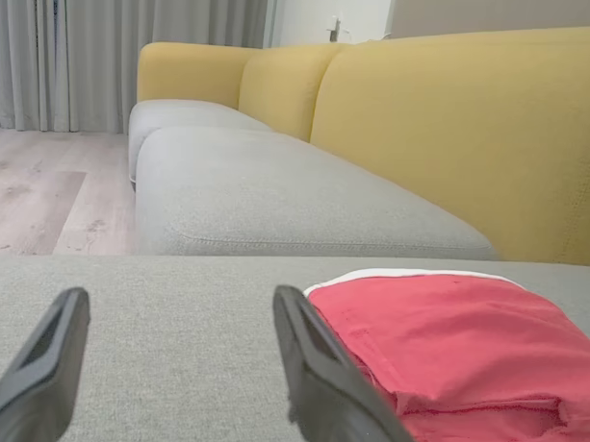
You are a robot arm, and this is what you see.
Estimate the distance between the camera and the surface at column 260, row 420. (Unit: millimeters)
257

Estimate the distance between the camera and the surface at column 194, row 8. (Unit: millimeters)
3542

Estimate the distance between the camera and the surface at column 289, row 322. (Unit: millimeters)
95

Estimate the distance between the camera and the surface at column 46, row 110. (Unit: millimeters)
3366

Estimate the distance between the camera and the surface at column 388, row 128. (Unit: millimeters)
1298

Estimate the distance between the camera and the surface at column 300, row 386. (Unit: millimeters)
84

